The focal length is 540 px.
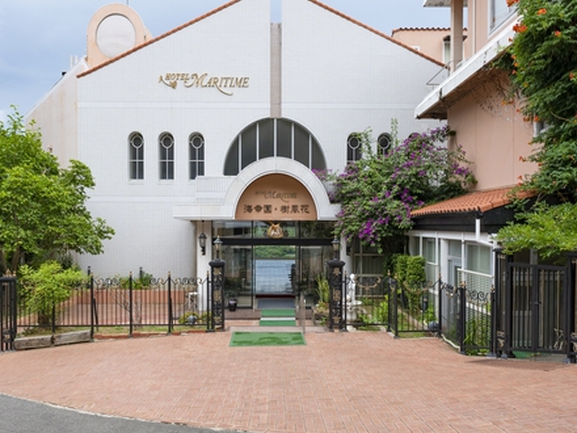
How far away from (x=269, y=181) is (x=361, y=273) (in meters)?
4.84

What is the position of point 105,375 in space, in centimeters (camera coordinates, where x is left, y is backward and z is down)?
(318, -938, 277)

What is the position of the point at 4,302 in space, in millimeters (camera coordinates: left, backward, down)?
(6366, -12048, 1921)

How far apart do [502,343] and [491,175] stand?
6.12m

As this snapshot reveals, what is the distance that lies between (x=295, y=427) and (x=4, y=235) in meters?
12.0

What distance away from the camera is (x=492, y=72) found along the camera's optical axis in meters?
13.7

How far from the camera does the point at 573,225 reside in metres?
9.35

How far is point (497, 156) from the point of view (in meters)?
14.2

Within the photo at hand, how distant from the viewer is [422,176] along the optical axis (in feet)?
55.8

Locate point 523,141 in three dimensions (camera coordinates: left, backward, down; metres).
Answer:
(-5.62, -12.78, -1.81)

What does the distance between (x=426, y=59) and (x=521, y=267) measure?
1360 cm

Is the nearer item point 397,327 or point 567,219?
point 567,219

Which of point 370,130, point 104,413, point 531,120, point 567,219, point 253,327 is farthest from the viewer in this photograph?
point 370,130

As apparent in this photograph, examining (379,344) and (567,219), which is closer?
(567,219)

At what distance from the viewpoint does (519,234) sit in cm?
947

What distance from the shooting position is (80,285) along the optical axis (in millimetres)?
13596

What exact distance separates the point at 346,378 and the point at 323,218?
31.3 ft

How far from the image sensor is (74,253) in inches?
836

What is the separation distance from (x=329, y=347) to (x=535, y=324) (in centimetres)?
414

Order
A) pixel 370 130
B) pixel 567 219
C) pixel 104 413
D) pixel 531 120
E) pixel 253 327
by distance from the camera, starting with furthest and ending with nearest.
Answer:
1. pixel 370 130
2. pixel 253 327
3. pixel 531 120
4. pixel 567 219
5. pixel 104 413

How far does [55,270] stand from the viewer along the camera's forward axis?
13.7 metres

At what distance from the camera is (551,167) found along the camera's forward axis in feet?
34.6
